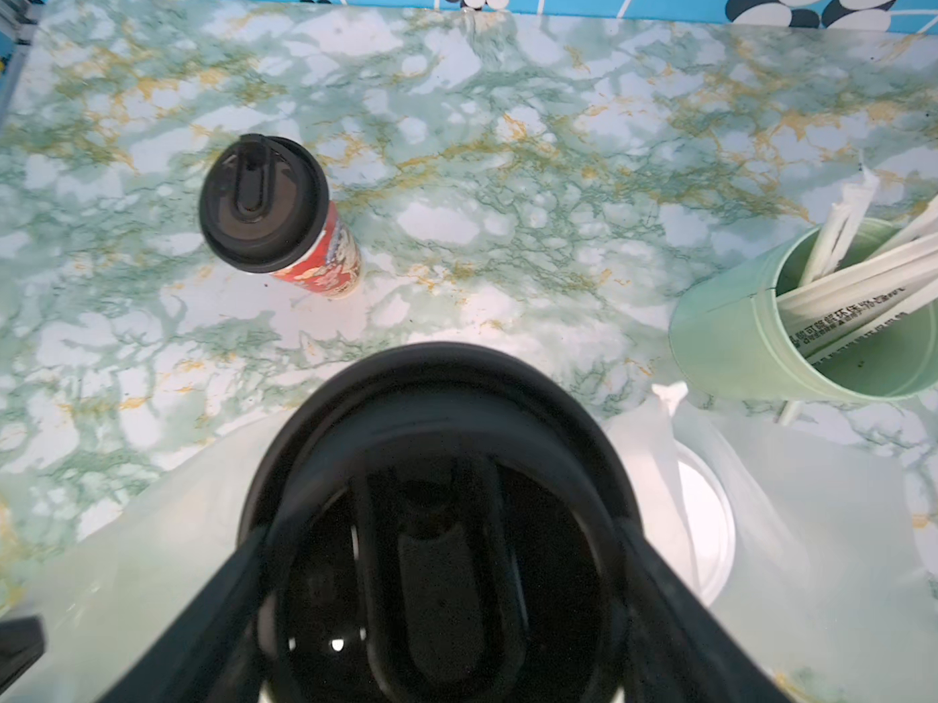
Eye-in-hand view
Is the black lid at (265, 195) small enough across to fit a 20 cm opening? yes
How far back from the lens is the black lid at (265, 195) (cm)? Tell me briefly. From the lens, the black lid at (265, 195) is about 29.4 cm away.
